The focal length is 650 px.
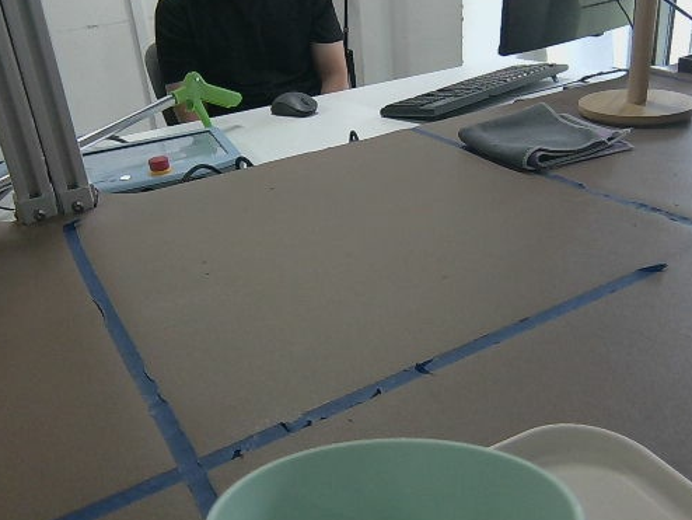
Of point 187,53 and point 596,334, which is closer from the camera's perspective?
point 596,334

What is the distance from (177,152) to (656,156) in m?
0.716

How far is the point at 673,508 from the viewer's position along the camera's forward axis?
25.2 centimetres

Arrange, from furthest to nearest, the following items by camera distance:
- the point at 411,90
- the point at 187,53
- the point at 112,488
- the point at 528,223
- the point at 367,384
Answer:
the point at 187,53
the point at 411,90
the point at 528,223
the point at 367,384
the point at 112,488

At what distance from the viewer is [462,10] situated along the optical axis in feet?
7.631

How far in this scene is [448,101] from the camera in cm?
120.7

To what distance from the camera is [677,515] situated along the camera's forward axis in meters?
0.249

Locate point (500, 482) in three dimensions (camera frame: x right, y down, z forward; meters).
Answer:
(0.039, 0.056, 0.165)

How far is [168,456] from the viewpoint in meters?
0.304

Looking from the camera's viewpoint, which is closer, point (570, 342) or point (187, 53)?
point (570, 342)

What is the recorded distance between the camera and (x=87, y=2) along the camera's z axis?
7.864ft

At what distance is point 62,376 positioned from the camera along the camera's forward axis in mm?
371

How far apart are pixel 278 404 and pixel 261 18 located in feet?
4.919

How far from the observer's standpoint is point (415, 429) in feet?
1.008

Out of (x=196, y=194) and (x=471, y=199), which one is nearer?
(x=471, y=199)

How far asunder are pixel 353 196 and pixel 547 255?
0.198 meters

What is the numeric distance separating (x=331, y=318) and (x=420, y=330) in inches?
2.24

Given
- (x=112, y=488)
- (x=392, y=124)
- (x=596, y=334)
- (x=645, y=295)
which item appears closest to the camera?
(x=112, y=488)

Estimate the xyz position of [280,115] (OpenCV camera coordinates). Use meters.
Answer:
(-0.135, -0.300, 1.349)

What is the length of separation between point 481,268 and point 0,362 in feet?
1.014

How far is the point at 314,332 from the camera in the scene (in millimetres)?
390

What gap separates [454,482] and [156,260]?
1.238 feet

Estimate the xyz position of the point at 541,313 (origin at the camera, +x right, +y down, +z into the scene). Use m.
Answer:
(0.116, 0.032, 0.389)
